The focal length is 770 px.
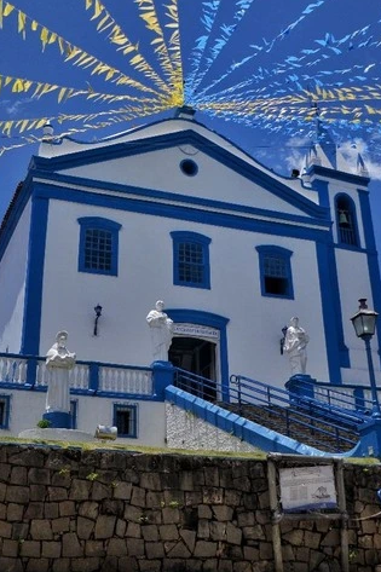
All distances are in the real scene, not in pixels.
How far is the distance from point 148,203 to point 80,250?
2.57 metres

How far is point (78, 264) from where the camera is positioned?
62.4 feet

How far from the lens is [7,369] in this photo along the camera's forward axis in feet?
50.8

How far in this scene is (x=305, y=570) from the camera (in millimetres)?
9024

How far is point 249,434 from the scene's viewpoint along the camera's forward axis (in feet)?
43.3

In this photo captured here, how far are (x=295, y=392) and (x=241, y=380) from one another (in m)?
1.39

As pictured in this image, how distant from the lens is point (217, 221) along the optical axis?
2162 cm

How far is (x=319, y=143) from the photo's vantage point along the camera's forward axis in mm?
25405

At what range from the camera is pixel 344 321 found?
22.4 m

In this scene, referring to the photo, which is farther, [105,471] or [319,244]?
[319,244]

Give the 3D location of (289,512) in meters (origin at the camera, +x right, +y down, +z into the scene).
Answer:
(1.16, 2.64, 9.14)

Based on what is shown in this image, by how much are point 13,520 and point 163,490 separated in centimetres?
170

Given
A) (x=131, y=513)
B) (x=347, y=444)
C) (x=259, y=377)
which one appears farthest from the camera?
(x=259, y=377)

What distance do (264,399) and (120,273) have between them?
15.5 ft

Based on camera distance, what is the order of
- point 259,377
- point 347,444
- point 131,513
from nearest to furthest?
point 131,513 < point 347,444 < point 259,377

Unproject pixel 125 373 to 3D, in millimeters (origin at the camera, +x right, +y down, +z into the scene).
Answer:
(-1393, 1852, 16541)

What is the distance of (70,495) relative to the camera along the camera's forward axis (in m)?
8.44

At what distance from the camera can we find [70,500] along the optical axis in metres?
8.42

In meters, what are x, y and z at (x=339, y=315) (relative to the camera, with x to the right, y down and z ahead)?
(4.31, 0.83, 22.42)

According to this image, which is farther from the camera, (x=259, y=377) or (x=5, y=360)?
(x=259, y=377)

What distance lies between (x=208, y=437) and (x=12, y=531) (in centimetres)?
685

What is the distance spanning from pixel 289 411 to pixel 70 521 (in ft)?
25.7

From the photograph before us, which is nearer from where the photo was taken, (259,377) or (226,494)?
(226,494)
